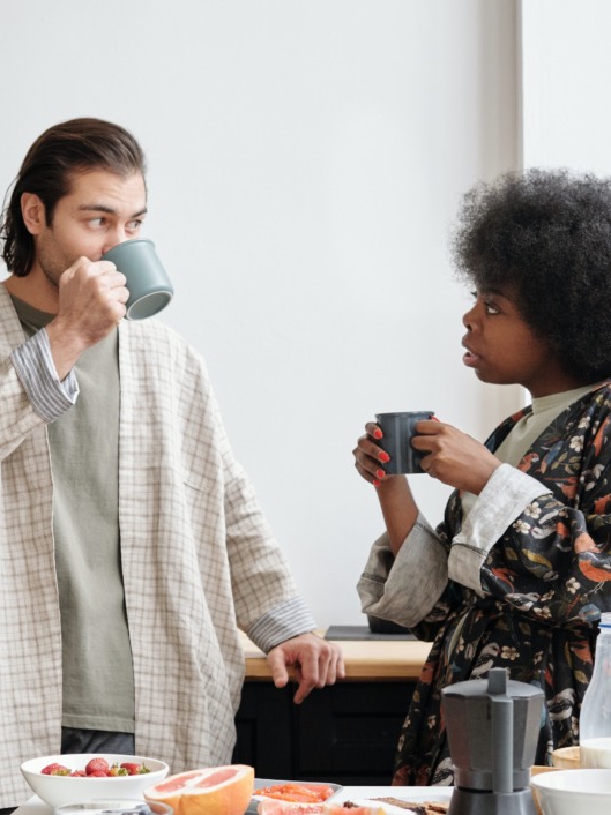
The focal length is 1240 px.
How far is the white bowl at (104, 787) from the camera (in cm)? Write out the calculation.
Edges: (26, 783), (169, 773)
Real span: about 14.7 cm
Span in pixels = sqrt((169 - 26)^2 + (783 - 773)^2) = 143 px
Depth = focal length * real span / span in pixels = 1240 * 14.7 / 143 = 127.5 cm
